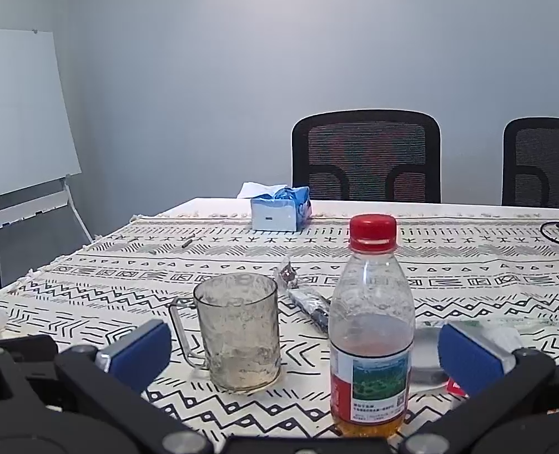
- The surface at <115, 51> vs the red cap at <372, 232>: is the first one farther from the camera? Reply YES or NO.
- YES.
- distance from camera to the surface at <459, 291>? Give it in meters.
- Maybe 0.559 m.
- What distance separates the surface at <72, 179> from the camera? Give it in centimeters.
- Somewhere near 244.1 cm.
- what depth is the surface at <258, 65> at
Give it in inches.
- It's roughly 79.1 in from the lens.
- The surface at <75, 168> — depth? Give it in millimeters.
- 2277 mm from the camera.
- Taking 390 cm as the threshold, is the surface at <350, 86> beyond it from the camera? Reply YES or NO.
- NO.
